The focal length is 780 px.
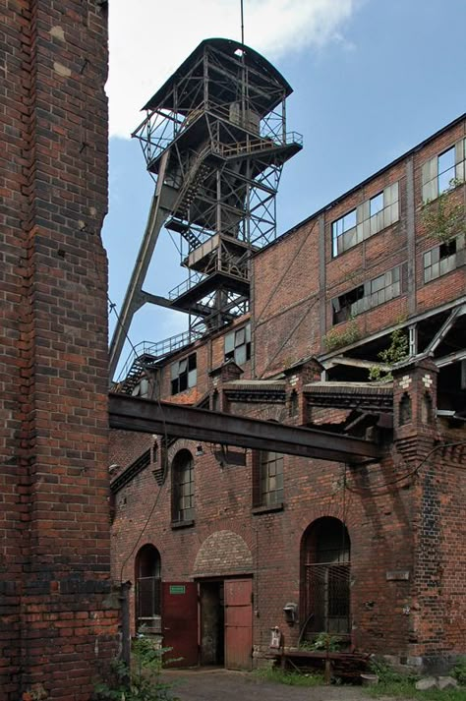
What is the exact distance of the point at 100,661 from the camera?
22.8ft

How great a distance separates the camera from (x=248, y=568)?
17.8 metres

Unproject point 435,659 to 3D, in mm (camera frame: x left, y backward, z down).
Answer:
(-3456, -13289, 5281)

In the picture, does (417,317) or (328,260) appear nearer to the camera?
(417,317)

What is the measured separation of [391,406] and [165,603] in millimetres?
7564

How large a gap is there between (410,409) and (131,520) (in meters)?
11.3

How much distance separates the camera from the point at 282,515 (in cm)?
1712

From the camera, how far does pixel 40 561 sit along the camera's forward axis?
6.74m

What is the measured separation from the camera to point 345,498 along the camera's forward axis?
15.4 meters

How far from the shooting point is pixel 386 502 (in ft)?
47.1

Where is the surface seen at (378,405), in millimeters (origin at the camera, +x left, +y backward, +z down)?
(-2823, -15023, 1065)

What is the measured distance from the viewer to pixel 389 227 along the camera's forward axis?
2456cm

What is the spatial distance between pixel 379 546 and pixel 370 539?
287 mm

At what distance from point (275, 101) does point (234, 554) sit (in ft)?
95.7

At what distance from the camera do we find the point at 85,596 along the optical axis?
696 cm

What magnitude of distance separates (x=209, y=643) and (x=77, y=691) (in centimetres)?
1276

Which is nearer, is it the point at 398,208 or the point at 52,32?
the point at 52,32

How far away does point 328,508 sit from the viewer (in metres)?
15.8

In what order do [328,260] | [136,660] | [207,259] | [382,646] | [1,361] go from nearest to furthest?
[1,361]
[136,660]
[382,646]
[328,260]
[207,259]

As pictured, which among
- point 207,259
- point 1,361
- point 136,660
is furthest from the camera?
point 207,259

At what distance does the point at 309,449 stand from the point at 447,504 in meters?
2.79

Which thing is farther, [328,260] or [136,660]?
[328,260]

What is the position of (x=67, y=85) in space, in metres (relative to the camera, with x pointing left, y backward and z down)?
(1.65, -7.73, -2.64)
